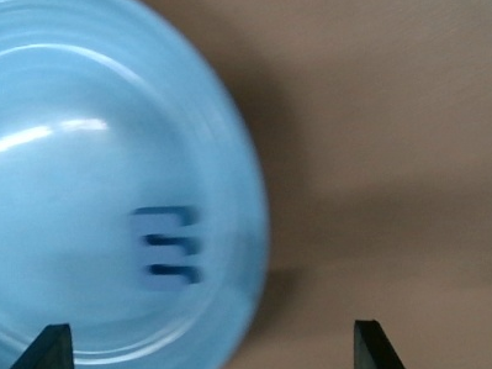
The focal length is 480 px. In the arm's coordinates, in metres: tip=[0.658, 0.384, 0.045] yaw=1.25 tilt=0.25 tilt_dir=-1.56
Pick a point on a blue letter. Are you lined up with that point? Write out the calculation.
Blue letter: at (168, 242)
Where the gripper would land: (239, 283)
Error right in the image ≈ -0.032 m
Error up in the image ≈ 0.015 m
Image right, in the arm's axes = (cos(yaw), sin(yaw)) = (cos(1.25), sin(1.25)) = (0.315, 0.949)
Image up, in the arm's axes = (-sin(yaw), cos(yaw)) = (-0.949, 0.315)
Move = error right × image right + error up × image up = -0.032 × (0.315, 0.949) + 0.015 × (-0.949, 0.315) = (-0.024, -0.026) m
New position = tip + move = (0.658, 0.384) + (-0.024, -0.026) = (0.634, 0.358) m
Length of the move = √((-0.024)² + (-0.026)²) = 0.035 m
Lined up (within 0.02 m)? 0.035 ≥ 0.02, so no
